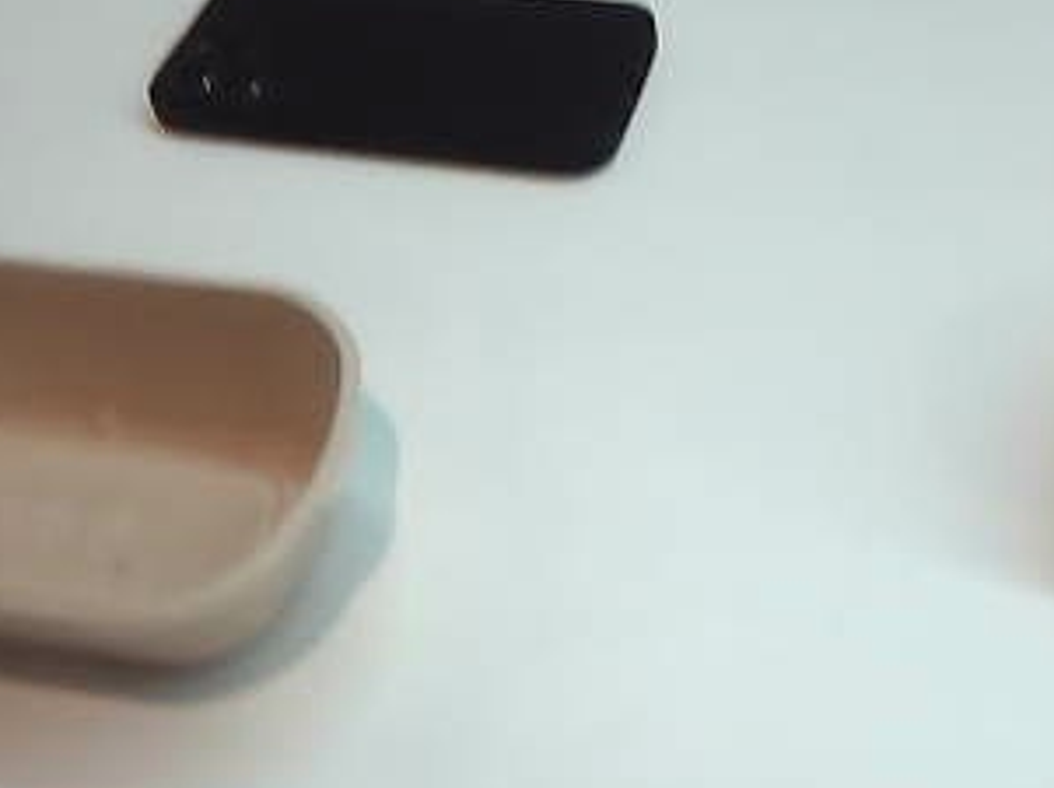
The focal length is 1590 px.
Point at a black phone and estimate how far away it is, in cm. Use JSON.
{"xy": [456, 75], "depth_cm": 53.8}
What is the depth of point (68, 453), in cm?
45.6
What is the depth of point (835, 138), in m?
0.52
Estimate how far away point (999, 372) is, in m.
0.45
